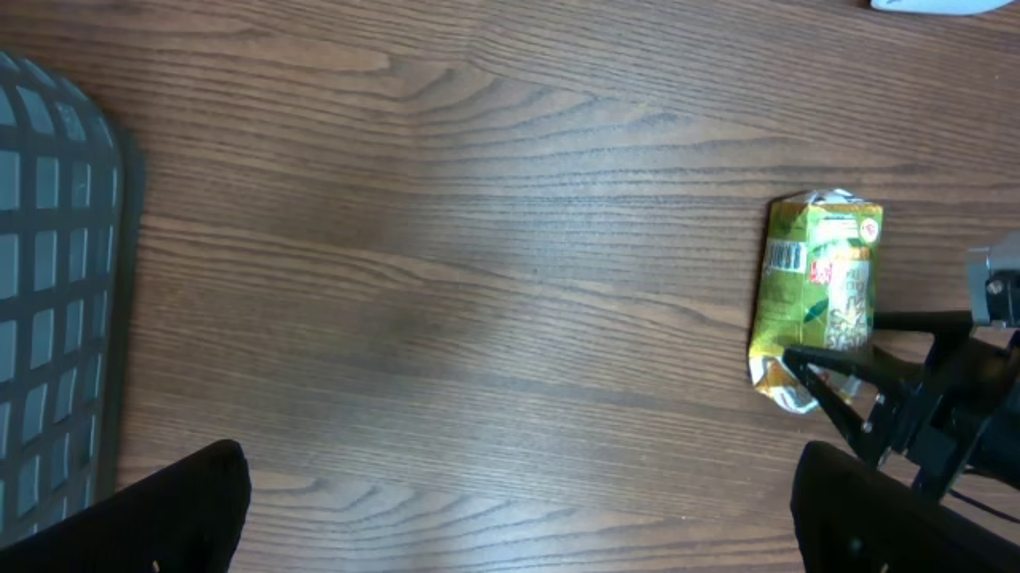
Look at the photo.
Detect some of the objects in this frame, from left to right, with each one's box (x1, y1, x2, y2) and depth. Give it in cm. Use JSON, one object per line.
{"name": "gray plastic basket", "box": [0, 53, 143, 548], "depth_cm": 24.2}
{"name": "green juice carton", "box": [749, 189, 883, 414], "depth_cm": 31.9}

